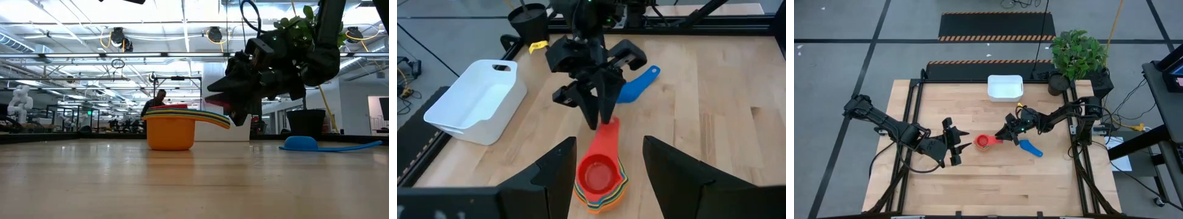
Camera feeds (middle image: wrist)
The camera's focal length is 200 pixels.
You're looking through the wrist camera. How would you move to aim straight at the red cup located at 598,176? Answer: Left by 0.3 centimeters / down by 13.6 centimeters
fingertips to the basket located at 488,121 under 70 centimeters? Answer: Yes
Does the TCP fall short of the red cup located at 598,176 after 20 centimeters along its heading? Answer: No
